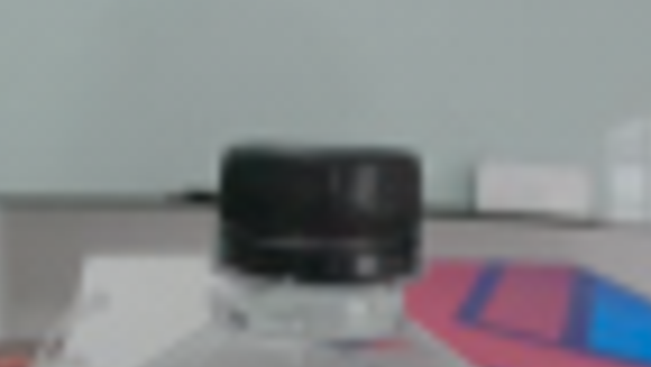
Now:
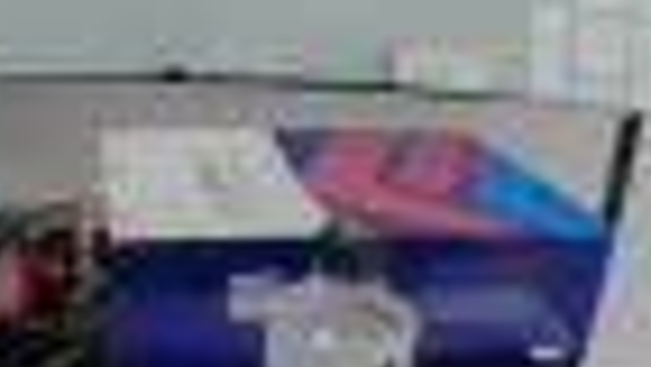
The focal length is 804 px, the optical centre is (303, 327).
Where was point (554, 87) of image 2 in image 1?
out of view
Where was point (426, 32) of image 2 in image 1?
[509, 143]
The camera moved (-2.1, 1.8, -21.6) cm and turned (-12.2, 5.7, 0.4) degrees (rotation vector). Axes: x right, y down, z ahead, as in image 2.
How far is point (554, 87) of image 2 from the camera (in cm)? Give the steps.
Match in image 1: out of view, so can't triangulate
Estimated depth ≈ 109.2 cm
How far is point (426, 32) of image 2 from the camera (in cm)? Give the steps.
Match in image 1: (509, 143)
Lens distortion: too large to triangulate
Estimated depth ≈ 102.6 cm
